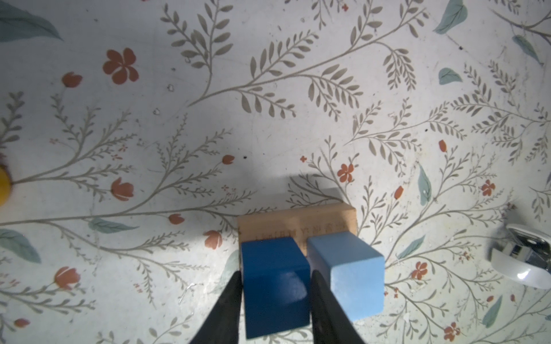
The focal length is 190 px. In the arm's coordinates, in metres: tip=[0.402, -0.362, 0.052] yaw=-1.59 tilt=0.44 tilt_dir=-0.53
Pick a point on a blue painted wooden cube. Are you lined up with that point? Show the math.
Blue painted wooden cube: at (276, 267)
Where the gripper would land: (274, 284)
Error right in the picture ≈ 0.000 m
Error up in the picture ≈ 0.012 m
Picture right, in the arm's axes = (cos(yaw), sin(yaw)) = (cos(-1.59), sin(-1.59)) = (-0.019, -1.000)
Picture up, in the arm's axes = (-sin(yaw), cos(yaw)) = (1.000, -0.019)
Move = error right × picture right + error up × picture up = 0.000 × (-0.019, -1.000) + 0.012 × (1.000, -0.019) = (0.012, 0.000) m
New position = tip + move = (0.402, -0.362) + (0.012, 0.000) = (0.414, -0.362) m
Distance to move = √(0.012² + 0.000²) = 0.012 m
Lined up (within 0.02 m)? 0.012 < 0.02, so yes
